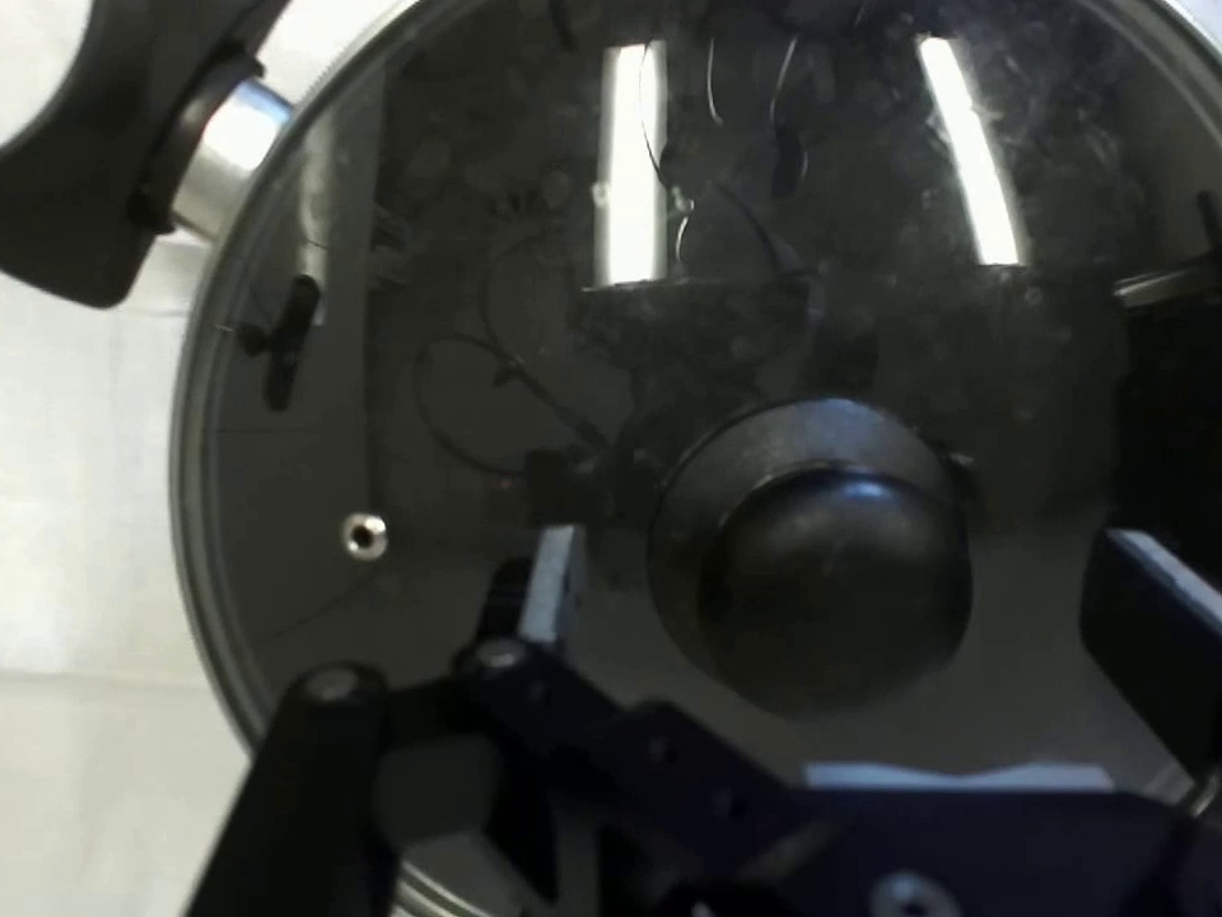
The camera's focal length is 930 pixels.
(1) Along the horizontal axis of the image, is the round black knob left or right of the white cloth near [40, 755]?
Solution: Right
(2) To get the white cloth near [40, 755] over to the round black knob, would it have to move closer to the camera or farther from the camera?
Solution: Closer
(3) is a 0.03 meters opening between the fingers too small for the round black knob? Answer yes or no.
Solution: Yes
